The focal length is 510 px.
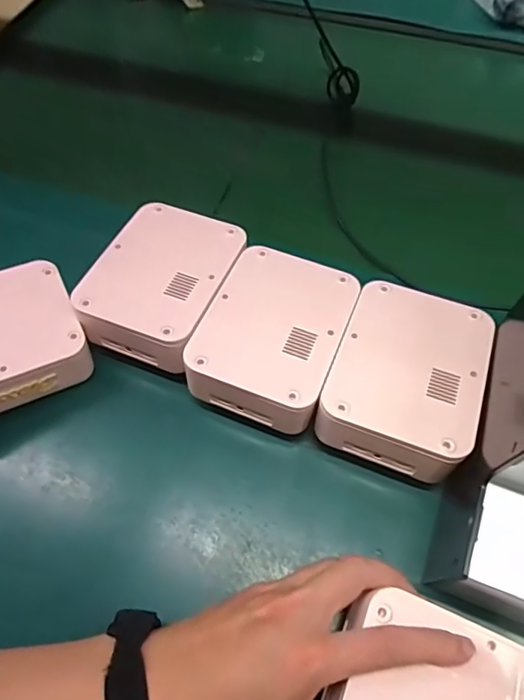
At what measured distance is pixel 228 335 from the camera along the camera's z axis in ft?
1.184

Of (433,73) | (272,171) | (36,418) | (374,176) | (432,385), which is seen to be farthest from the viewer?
(433,73)

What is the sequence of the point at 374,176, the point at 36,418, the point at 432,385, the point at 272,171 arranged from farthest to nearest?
the point at 374,176 > the point at 272,171 > the point at 36,418 > the point at 432,385

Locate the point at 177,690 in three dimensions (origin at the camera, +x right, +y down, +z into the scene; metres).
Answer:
(-0.042, 0.167, 0.244)

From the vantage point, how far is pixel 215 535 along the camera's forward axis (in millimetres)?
352

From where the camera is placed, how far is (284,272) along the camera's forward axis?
0.395 m

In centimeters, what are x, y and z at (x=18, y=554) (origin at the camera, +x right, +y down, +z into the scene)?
(-17.6, 14.8, 35.9)

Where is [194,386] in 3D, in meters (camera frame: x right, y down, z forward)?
(-0.049, 0.027, 0.367)

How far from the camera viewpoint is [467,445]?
0.314m

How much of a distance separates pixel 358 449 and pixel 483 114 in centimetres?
57.9

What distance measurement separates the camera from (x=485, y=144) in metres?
0.595

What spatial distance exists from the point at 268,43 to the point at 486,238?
36.6 centimetres

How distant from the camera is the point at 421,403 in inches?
13.08

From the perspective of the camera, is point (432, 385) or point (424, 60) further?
point (424, 60)

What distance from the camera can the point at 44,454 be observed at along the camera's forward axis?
1.253 feet

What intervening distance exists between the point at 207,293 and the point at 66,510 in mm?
188

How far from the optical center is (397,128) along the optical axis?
1.948ft

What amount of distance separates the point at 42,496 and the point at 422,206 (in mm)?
517

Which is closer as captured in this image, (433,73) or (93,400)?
(93,400)

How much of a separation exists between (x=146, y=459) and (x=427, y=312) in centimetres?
23.4

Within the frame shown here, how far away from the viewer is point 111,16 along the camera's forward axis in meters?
0.756

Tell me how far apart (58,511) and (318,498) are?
0.618 ft

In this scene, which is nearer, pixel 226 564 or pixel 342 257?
pixel 226 564
